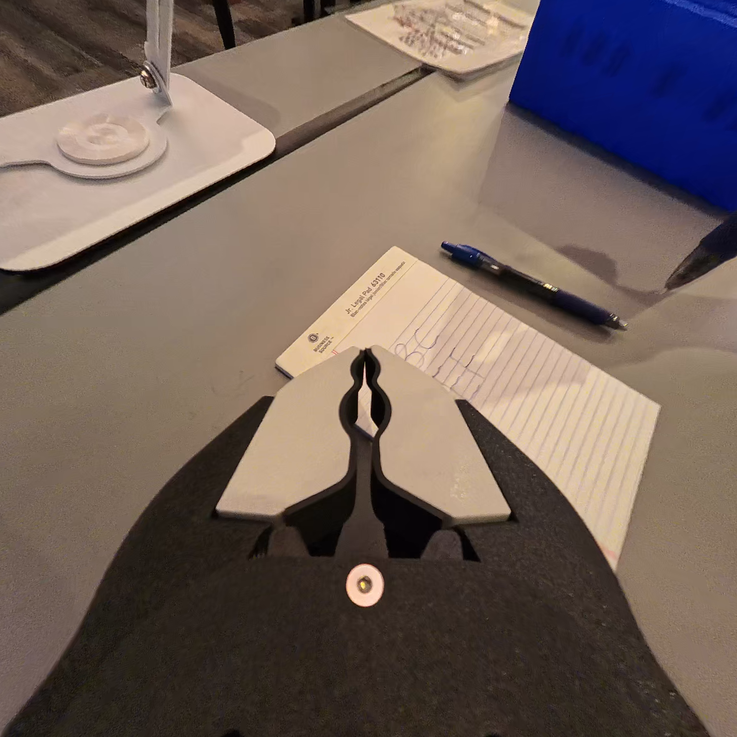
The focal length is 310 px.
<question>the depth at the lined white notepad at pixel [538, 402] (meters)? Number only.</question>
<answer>0.187</answer>
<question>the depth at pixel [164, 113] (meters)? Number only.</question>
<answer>0.268</answer>
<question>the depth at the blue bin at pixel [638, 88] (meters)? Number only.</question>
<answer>0.282</answer>
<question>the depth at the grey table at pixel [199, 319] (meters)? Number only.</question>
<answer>0.191</answer>
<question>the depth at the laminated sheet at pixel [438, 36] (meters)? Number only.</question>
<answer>0.414</answer>
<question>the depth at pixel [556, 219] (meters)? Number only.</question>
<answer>0.270</answer>
